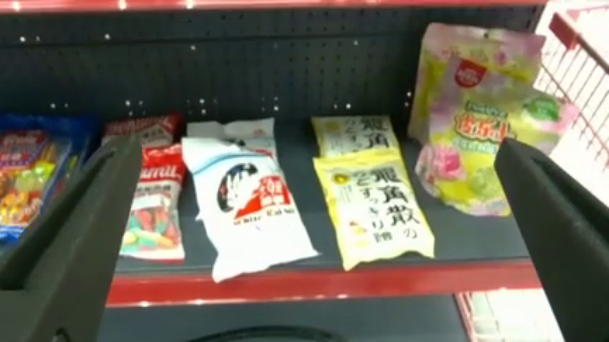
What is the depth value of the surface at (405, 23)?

672 mm

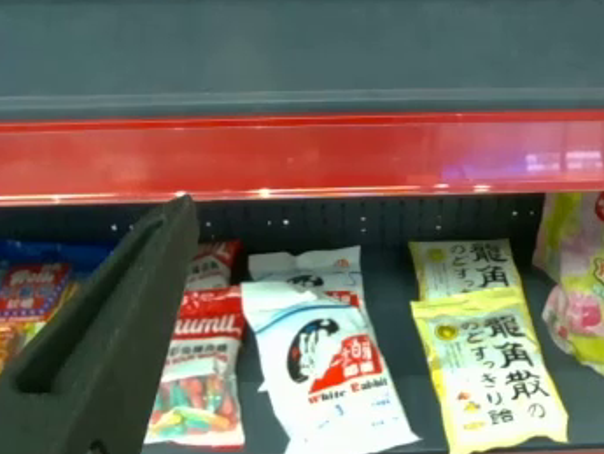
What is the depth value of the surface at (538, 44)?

303 mm

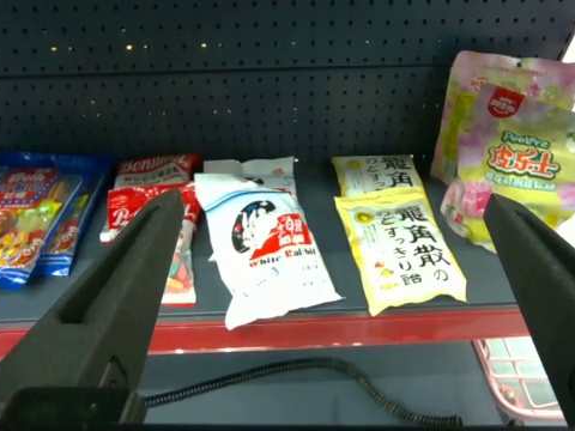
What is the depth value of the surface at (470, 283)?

481 mm

